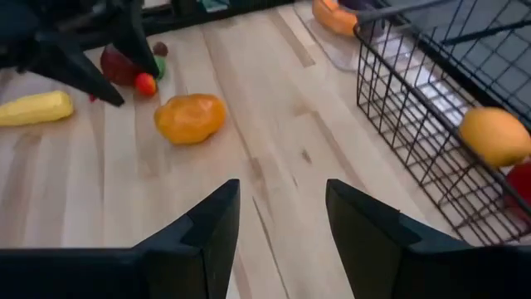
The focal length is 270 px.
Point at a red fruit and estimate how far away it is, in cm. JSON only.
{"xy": [144, 82], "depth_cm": 41.5}
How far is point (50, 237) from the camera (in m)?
0.307
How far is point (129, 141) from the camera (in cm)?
38.2
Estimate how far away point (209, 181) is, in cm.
34.0
